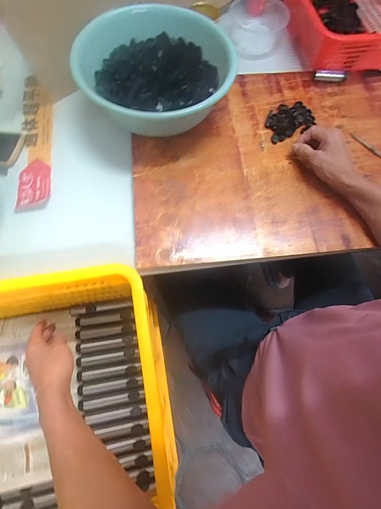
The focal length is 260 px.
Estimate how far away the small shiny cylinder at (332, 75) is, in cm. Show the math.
Edges: (313, 76), (347, 76)
Real size ≈ 8.0 cm
Size in the image = 347 - 313 = 34 px
Distance = focal length × real size / size in the image = 260 × 8.0 / 34 = 61.2 cm
